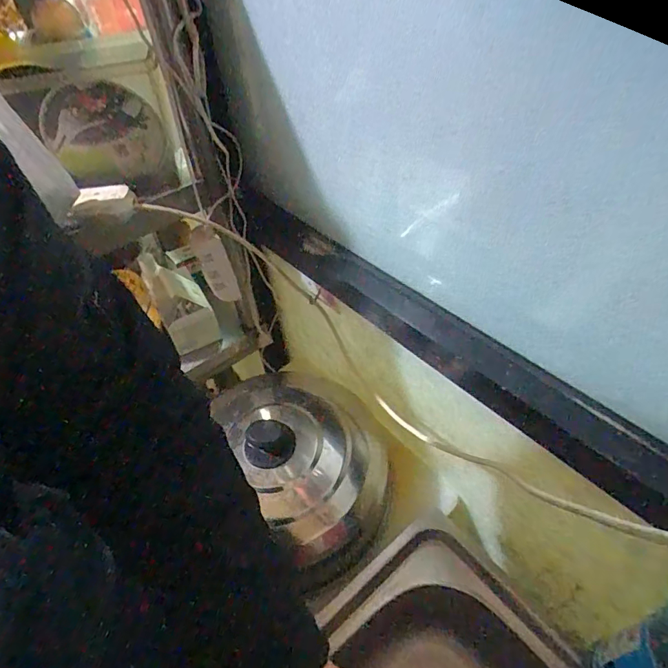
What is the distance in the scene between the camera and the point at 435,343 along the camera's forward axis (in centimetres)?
46.2

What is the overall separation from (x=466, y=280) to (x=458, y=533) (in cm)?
33.1

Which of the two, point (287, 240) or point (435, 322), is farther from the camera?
point (287, 240)

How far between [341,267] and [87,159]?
33.9cm

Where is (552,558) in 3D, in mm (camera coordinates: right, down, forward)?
(285, 293, 585)

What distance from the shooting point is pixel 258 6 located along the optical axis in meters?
0.54

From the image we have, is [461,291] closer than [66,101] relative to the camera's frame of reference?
Yes

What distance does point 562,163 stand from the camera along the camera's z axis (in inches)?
11.81

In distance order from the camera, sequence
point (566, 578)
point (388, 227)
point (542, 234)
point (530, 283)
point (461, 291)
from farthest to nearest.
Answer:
point (566, 578) → point (388, 227) → point (461, 291) → point (530, 283) → point (542, 234)

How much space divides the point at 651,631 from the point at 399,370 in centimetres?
36.0

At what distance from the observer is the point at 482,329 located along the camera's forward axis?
0.45 metres

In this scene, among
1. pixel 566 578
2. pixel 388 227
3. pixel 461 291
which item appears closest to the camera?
pixel 461 291

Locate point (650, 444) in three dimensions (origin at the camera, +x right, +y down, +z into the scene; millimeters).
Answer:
(251, 87, 356)

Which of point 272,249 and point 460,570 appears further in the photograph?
point 272,249

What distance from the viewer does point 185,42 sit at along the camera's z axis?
0.48 metres

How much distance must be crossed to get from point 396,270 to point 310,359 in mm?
425

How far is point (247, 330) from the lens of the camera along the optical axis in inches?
31.58

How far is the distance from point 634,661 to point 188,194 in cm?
69.3

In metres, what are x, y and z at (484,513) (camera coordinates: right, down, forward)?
(0.221, 0.264, 0.658)

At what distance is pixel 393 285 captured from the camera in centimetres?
51.6

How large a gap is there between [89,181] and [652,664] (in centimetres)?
75.9

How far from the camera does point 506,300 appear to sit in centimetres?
41.5

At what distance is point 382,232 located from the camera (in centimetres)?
50.7
